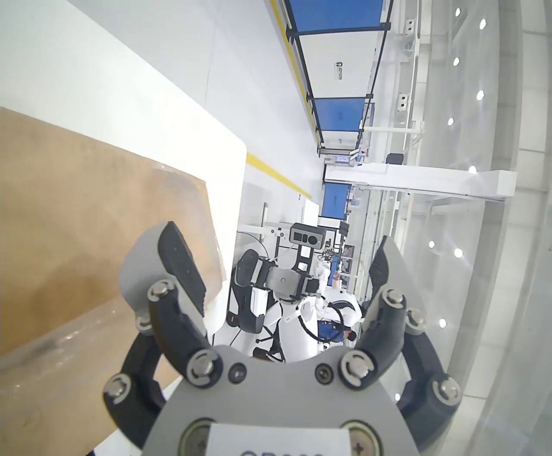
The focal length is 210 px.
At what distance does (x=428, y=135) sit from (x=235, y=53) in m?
5.534

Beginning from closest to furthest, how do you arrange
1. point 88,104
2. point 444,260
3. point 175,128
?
point 88,104 → point 175,128 → point 444,260

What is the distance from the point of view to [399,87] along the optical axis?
4760 millimetres

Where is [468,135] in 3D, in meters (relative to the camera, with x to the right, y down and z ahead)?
(4.077, -2.015, 4.189)

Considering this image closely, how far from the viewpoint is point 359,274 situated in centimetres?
637.0

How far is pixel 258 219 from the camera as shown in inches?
98.95

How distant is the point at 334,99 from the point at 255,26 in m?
2.262

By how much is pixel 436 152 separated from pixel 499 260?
2.938m

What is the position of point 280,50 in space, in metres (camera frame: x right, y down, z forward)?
(0.005, -2.084, 2.318)

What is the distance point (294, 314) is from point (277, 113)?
269.9 cm

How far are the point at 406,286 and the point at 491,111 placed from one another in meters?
5.842

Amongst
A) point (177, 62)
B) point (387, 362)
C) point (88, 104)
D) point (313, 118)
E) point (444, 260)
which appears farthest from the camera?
point (444, 260)

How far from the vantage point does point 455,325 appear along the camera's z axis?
4586 mm

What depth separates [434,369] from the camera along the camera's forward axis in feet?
0.216

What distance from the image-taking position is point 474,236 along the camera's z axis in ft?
14.773

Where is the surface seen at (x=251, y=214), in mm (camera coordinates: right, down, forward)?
(-318, -153, 2288)

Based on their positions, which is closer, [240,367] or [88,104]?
[240,367]

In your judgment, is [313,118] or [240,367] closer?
[240,367]

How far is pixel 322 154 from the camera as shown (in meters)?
5.827

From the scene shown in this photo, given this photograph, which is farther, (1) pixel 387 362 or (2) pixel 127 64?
(2) pixel 127 64

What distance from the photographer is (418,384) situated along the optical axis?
0.066 meters

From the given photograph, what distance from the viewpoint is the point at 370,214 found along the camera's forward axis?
6.476 m

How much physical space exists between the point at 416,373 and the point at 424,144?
663.9cm
